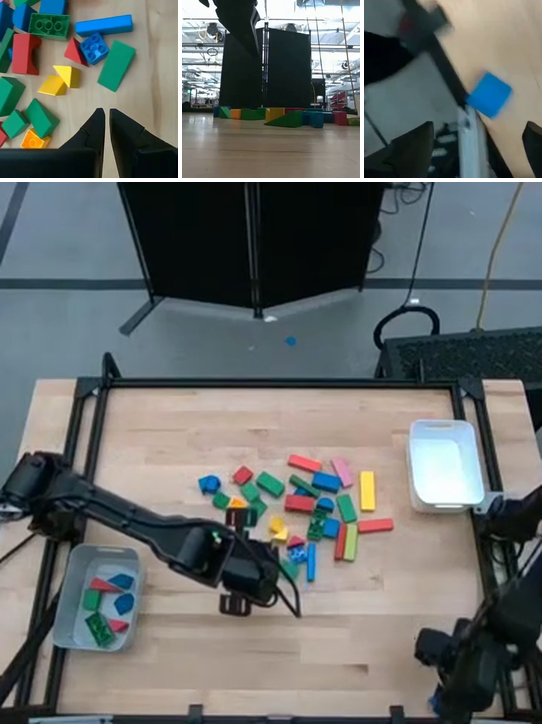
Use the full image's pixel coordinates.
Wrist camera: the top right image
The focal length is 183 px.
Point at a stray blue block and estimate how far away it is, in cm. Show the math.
Position in the image: (489, 94)
Edge pixels: (478, 111), (500, 79)
Size in the image = sqrt((500 - 478)^2 + (111 - 79)^2) = 39 px
Actual size: about 3.6 cm
Depth = focal length * actual size / size in the image = 183 * 3.6 / 39 = 16.9 cm
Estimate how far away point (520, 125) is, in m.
0.182
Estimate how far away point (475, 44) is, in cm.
16.3
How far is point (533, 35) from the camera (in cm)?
14.0
